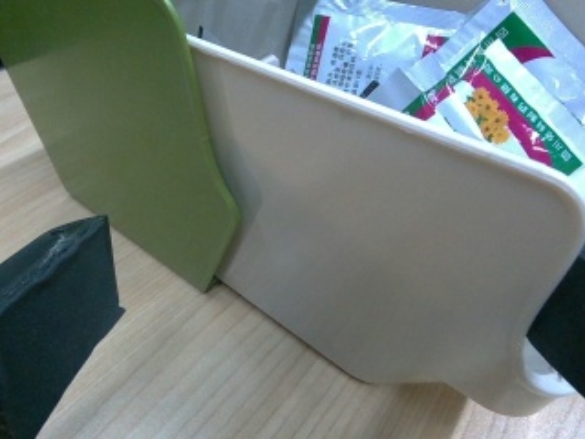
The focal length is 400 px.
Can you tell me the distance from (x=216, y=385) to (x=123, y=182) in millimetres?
91

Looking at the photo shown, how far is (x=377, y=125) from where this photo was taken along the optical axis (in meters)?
0.075

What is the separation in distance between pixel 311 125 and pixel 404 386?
115mm

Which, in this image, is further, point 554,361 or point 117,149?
point 117,149

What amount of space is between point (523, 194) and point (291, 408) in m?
0.114

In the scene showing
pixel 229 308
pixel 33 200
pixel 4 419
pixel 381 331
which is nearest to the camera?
pixel 4 419

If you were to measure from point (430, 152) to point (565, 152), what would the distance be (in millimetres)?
114

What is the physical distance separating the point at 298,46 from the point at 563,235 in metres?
0.148

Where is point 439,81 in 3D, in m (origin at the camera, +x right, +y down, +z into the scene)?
(0.057, -0.053, 0.155)

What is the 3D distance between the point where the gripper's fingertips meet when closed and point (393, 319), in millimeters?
31

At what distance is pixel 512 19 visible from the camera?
15.6cm

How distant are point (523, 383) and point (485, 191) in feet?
0.157

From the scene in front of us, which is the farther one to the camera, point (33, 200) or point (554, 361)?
point (33, 200)

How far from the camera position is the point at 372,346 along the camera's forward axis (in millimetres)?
125

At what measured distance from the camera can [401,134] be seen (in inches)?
2.90

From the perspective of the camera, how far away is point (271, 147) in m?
0.095

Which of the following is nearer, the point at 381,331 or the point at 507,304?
the point at 507,304

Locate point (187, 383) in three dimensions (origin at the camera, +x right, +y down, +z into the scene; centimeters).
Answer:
(-4.1, 6.3, 15.1)

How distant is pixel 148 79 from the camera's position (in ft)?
0.363

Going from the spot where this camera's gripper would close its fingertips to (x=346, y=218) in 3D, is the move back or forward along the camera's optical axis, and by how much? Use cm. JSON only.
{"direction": "back", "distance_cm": 1.9}

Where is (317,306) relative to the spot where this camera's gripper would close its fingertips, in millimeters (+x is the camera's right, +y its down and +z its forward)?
(4, 23, 21)

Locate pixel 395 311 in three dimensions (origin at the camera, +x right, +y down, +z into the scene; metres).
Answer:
(0.027, 0.024, 0.104)

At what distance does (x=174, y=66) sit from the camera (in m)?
0.100

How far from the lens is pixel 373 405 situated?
0.147m

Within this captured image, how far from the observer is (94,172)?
17.9 centimetres

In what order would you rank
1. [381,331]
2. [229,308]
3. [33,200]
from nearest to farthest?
[381,331] < [229,308] < [33,200]

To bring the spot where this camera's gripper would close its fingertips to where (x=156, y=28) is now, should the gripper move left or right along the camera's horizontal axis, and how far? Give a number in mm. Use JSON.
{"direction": "left", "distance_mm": 38}
